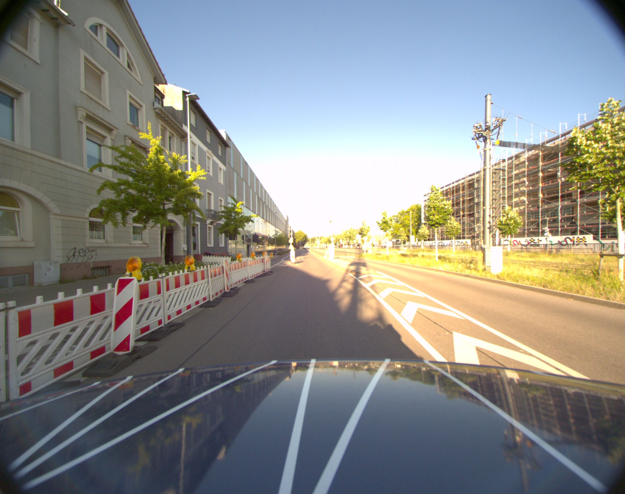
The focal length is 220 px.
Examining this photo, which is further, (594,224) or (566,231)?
(566,231)

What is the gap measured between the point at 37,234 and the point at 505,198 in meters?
69.6

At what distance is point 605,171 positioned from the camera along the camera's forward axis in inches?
293

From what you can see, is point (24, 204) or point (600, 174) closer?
point (600, 174)

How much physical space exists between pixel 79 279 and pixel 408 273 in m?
16.2

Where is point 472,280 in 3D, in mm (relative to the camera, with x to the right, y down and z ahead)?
(6760, 1327, 9331)

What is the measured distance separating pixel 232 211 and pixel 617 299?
2141 cm

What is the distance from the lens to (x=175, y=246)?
18234 millimetres

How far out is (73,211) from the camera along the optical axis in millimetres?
9810

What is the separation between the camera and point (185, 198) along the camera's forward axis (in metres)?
10.5

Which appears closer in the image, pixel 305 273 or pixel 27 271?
pixel 27 271

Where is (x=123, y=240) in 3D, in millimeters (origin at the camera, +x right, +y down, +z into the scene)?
(-10811, -533, 12499)

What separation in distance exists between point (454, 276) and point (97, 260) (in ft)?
57.5

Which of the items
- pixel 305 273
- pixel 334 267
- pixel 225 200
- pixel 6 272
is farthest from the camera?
pixel 225 200

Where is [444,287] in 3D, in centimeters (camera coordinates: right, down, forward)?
(496, 142, 833)

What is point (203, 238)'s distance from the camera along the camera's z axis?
22.2 meters

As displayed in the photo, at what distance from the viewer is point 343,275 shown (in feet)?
40.8

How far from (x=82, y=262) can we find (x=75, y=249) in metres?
0.70

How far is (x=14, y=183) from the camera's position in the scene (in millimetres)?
7826

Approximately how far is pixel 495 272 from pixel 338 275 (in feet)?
23.6

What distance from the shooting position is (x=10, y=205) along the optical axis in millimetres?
8236

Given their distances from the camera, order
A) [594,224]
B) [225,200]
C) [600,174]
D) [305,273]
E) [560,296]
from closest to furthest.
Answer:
[560,296] → [600,174] → [305,273] → [225,200] → [594,224]

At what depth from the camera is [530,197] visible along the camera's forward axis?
45.8 meters
